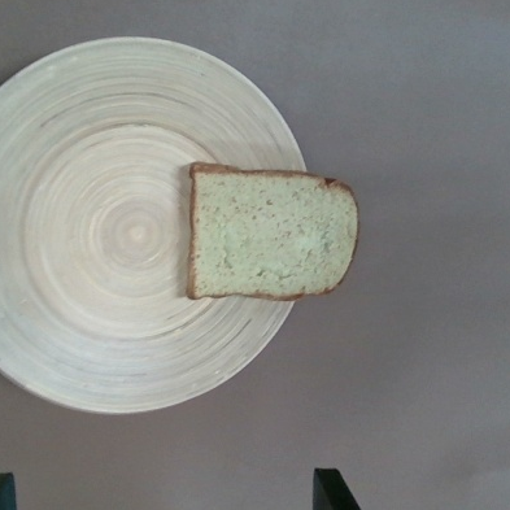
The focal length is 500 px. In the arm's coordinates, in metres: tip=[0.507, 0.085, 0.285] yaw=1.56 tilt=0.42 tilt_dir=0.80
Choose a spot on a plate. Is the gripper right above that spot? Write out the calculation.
Plate: at (62, 218)
Spot straight below the gripper: (79, 248)
Error right in the image ≈ -0.010 m
Error up in the image ≈ 0.027 m
Image right, in the arm's axes = (cos(yaw), sin(yaw)) = (cos(1.56), sin(1.56)) = (0.011, 1.000)
Image up, in the arm's axes = (-sin(yaw), cos(yaw)) = (-1.000, 0.011)
Move = error right * image right + error up * image up = -0.010 * (0.011, 1.000) + 0.027 * (-1.000, 0.011) = (-0.027, -0.010) m
Target = tip + move = (0.507, 0.085) + (-0.027, -0.010) = (0.480, 0.075) m
Length of the move = sqrt((-0.027)^2 + (-0.010)^2) = 0.029 m
Lined up (within 0.02 m)? 0.029 >= 0.02, so no
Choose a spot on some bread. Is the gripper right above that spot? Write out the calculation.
Bread: at (274, 232)
Spot straight below the gripper: (79, 248)
Error right in the image ≈ 0.158 m
Error up in the image ≈ 0.008 m
Image right, in the arm's axes = (cos(yaw), sin(yaw)) = (cos(1.56), sin(1.56)) = (0.011, 1.000)
Image up, in the arm's axes = (-sin(yaw), cos(yaw)) = (-1.000, 0.011)
Move = error right * image right + error up * image up = 0.158 * (0.011, 1.000) + 0.008 * (-1.000, 0.011) = (-0.006, 0.158) m
Target = tip + move = (0.507, 0.085) + (-0.006, 0.158) = (0.501, 0.243) m
Length of the move = sqrt((-0.006)^2 + 0.158^2) = 0.158 m
Lined up (within 0.02 m)? 0.158 >= 0.02, so no
